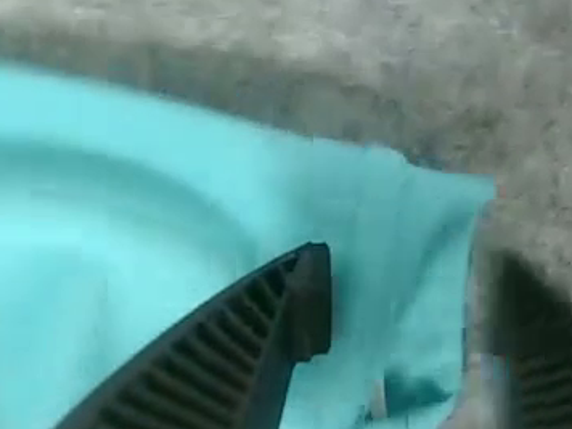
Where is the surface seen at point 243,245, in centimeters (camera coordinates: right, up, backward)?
(-0.8, -0.6, -14.3)

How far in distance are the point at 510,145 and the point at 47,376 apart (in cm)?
10.4

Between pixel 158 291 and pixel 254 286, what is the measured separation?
0.101 ft

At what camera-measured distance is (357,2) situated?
15.1 centimetres

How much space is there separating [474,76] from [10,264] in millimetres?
100

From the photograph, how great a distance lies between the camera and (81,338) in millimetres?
149

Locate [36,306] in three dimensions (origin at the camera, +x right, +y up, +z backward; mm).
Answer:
(-47, -17, -149)

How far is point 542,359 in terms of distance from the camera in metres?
0.099

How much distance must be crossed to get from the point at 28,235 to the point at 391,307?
0.071m

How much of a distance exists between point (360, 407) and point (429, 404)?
0.014 metres

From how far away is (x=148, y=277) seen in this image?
14.6 cm

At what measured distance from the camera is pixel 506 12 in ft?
0.490

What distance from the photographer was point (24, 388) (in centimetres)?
15.1

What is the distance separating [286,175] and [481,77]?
0.160 feet

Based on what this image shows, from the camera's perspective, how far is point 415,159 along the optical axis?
0.155 metres

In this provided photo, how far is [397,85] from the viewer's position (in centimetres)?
15.3

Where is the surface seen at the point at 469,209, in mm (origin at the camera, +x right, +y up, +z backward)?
(35, 1, -137)

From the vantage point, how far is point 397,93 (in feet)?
0.502
